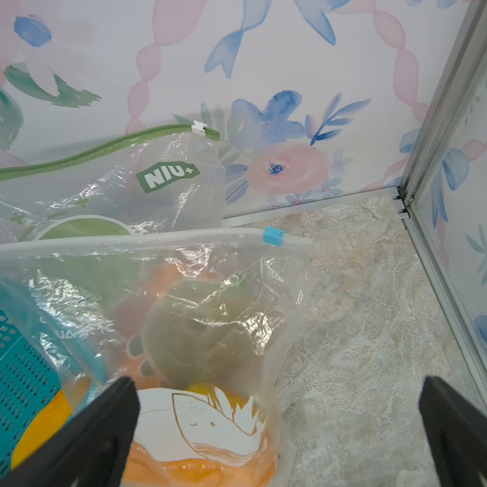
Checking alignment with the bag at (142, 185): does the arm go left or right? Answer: Should be left.
